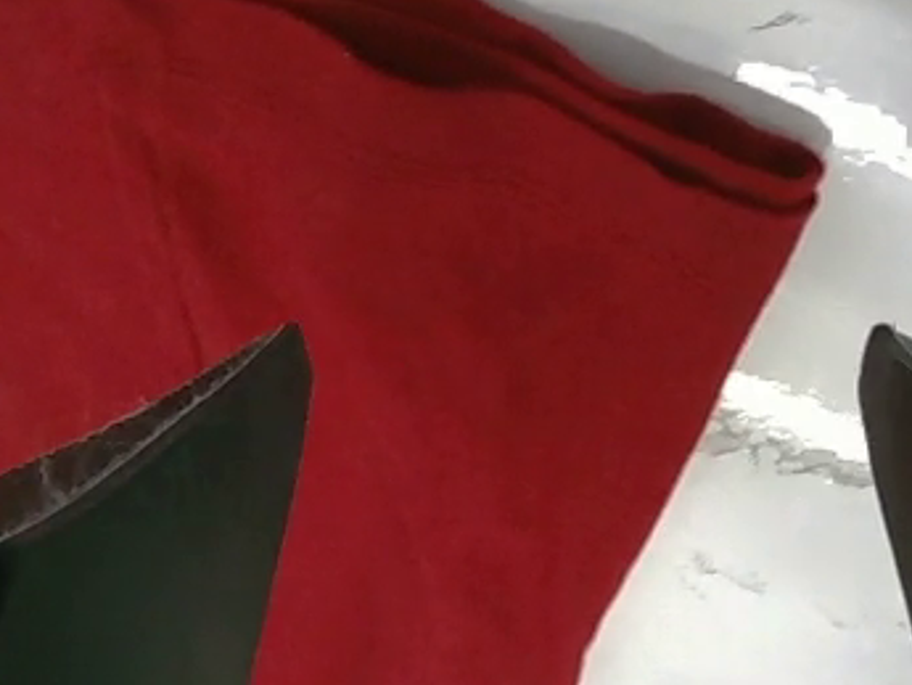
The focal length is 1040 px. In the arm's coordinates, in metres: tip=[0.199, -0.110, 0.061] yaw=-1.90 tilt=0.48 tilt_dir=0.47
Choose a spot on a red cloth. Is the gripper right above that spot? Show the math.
Red cloth: at (104, 117)
Going straight down, the gripper lands at: (674, 199)
Offset right in the picture ~ -0.130 m
Offset up in the picture ~ -0.004 m
Picture right, in the arm's axes = (cos(yaw), sin(yaw)) = (cos(-1.90), sin(-1.90)) = (-0.323, -0.946)
Picture up, in the arm's axes = (-sin(yaw), cos(yaw)) = (0.946, -0.323)
Move = offset right * picture right + offset up * picture up = -0.130 * (-0.323, -0.946) + (-0.004) * (0.946, -0.323) = (0.038, 0.124) m
New position = tip + move = (0.199, -0.110) + (0.038, 0.124) = (0.237, 0.014) m
Length of the move = sqrt(0.038**2 + 0.124**2) = 0.130 m
Lined up (within 0.02 m)? 0.130 >= 0.02, so no
